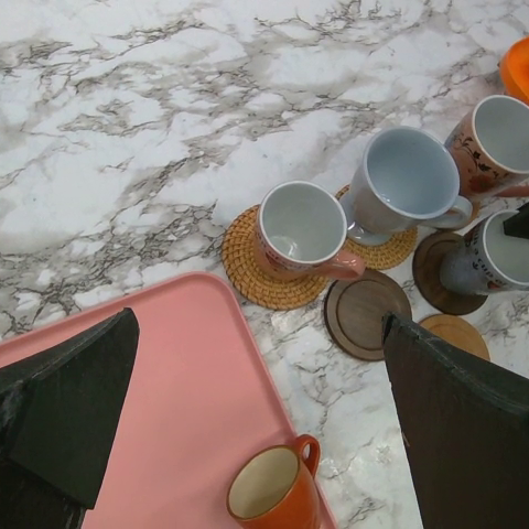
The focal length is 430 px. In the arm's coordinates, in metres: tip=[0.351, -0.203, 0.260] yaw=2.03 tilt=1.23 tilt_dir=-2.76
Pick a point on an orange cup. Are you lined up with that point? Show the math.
Orange cup: at (272, 495)
Spot straight below the gripper: (209, 384)
Gap right in the picture ≈ 0.046 m
Gap up in the picture ≈ -0.081 m
Picture right, in the arm's axes = (cos(yaw), sin(yaw)) = (cos(2.03), sin(2.03)) = (-0.443, 0.896)
Picture up, in the arm's axes = (-sin(yaw), cos(yaw)) = (-0.896, -0.443)
Move = gap right · picture right + gap up · picture up = 0.046 · (-0.443, 0.896) + (-0.081) · (-0.896, -0.443) = (0.052, 0.077) m
New position = tip + move = (0.351, -0.203) + (0.052, 0.077) = (0.403, -0.126) m
Length of the move = √(0.052² + 0.077²) = 0.093 m
Lined up (within 0.02 m)? 0.093 ≥ 0.02, so no
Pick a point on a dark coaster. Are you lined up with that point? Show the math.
Dark coaster: at (356, 305)
Spot straight below the gripper: (209, 384)
Gap right in the picture ≈ 0.135 m
Gap up in the picture ≈ 0.075 m
Picture right, in the arm's axes = (cos(yaw), sin(yaw)) = (cos(2.03), sin(2.03)) = (-0.443, 0.896)
Picture up, in the arm's axes = (-sin(yaw), cos(yaw)) = (-0.896, -0.443)
Move = gap right · picture right + gap up · picture up = 0.135 · (-0.443, 0.896) + 0.075 · (-0.896, -0.443) = (-0.127, 0.088) m
New position = tip + move = (0.351, -0.203) + (-0.127, 0.088) = (0.224, -0.115) m
Length of the move = √((-0.127)² + 0.088²) = 0.155 m
Lined up (within 0.02 m)? 0.155 ≥ 0.02, so no
